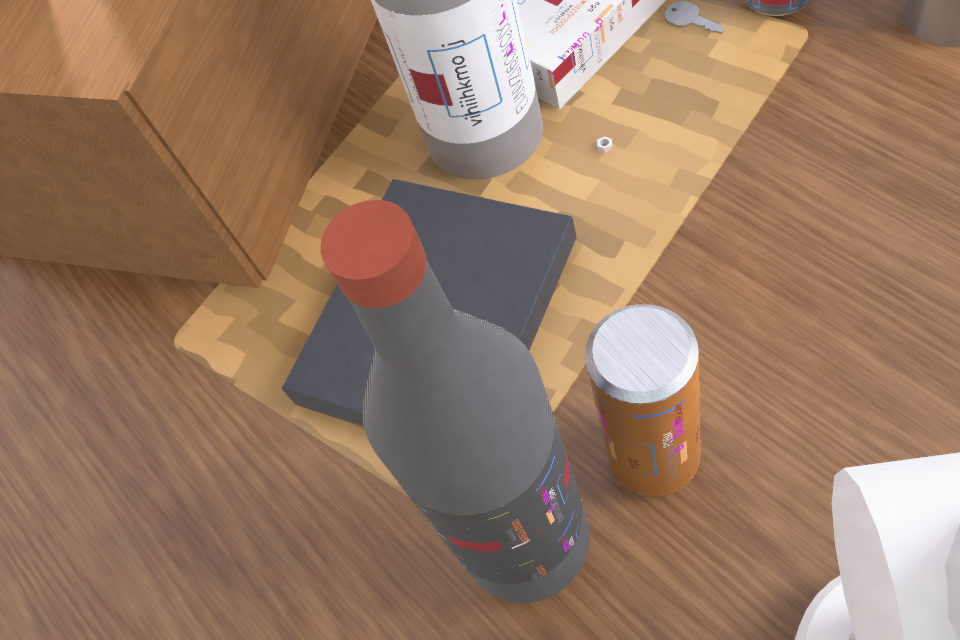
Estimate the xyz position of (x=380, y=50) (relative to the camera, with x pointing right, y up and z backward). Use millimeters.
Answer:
(-82, 221, -782)

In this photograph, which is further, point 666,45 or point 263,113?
point 666,45

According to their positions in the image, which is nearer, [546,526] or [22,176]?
[546,526]

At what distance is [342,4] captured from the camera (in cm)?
73.9

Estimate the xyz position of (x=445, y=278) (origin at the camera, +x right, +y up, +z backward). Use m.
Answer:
(-0.022, 0.027, -0.620)

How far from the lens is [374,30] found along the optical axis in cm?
79.6

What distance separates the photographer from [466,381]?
1.146 feet

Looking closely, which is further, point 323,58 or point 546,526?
point 323,58

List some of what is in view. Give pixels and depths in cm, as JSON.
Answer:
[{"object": "key", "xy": [689, 17], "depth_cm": 72.4}, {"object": "can", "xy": [647, 397], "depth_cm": 43.6}]

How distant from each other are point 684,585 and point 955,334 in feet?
0.72

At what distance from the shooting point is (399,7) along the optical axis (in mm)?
559

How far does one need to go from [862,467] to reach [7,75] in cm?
49.8

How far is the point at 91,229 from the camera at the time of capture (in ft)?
2.19

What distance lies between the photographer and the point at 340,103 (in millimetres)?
756

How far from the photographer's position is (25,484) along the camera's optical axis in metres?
0.64

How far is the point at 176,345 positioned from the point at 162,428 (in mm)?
63

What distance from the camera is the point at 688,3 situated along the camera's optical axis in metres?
0.73

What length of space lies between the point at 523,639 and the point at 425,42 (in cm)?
35.3
